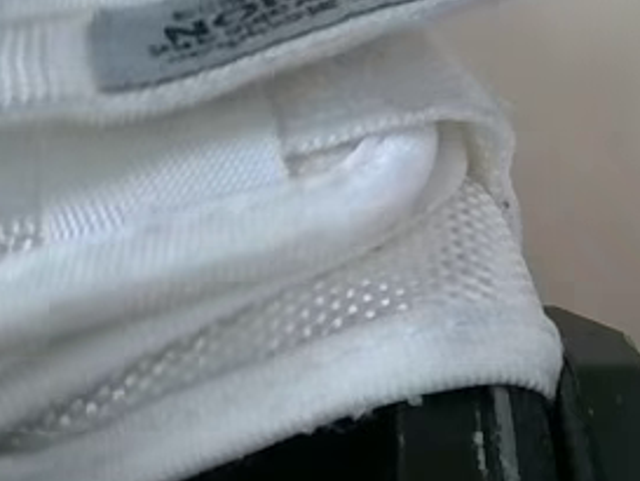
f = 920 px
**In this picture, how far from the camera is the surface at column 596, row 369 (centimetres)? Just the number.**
7

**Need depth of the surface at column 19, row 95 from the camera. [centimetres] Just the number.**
7

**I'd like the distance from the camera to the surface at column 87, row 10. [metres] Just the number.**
0.09

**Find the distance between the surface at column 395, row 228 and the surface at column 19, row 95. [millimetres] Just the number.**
31

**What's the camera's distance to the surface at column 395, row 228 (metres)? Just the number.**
0.07

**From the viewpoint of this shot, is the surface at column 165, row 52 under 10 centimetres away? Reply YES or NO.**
YES.

